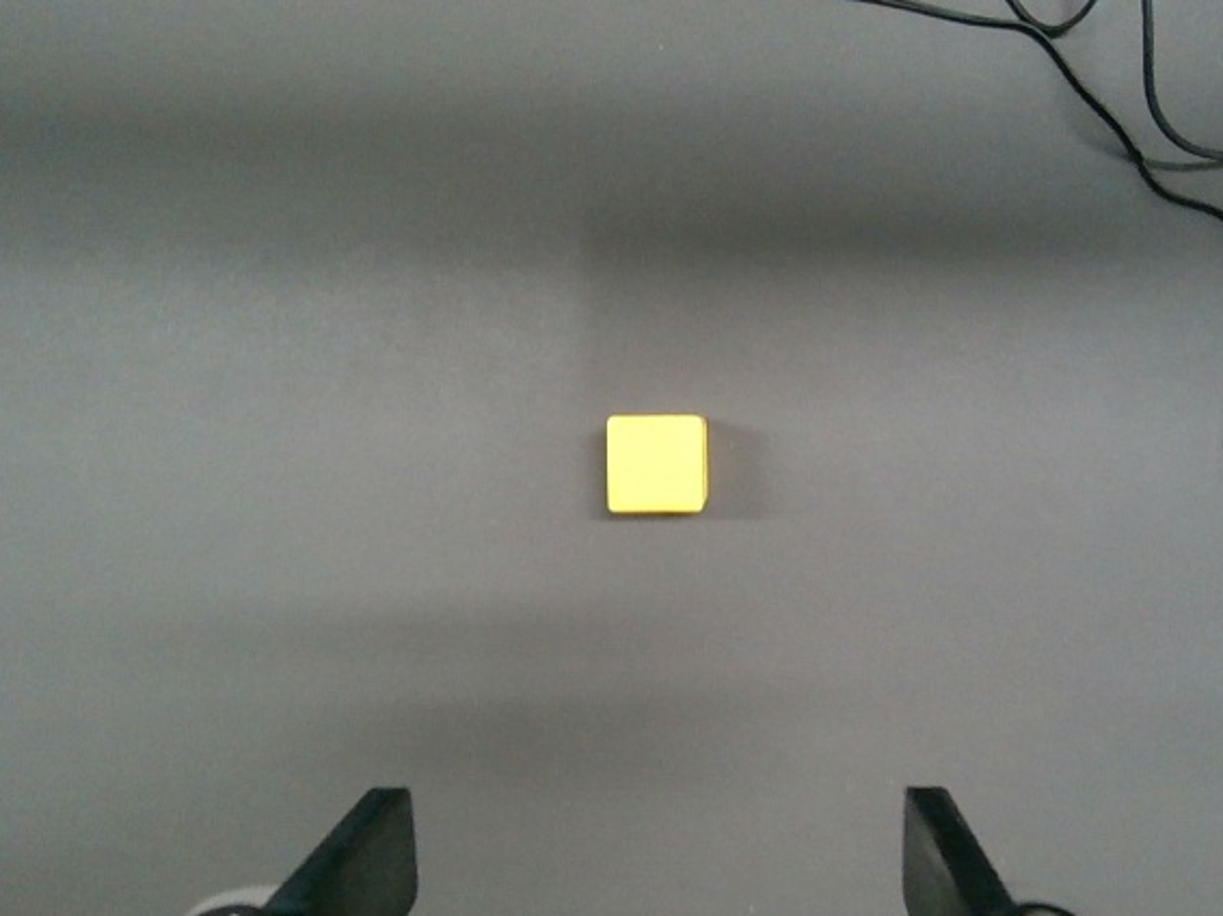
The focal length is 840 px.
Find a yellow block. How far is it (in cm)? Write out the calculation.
Position in the image: (655, 452)
Edge pixels: (608, 464), (707, 464)
Apparent size = 707 - 608 = 99 px
Physical size ~ 5.2 cm
Depth = focal length * physical size / apparent size = 840 * 5.2 / 99 = 44.1 cm
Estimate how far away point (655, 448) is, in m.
0.437
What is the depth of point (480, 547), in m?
0.500
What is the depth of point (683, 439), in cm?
43.6
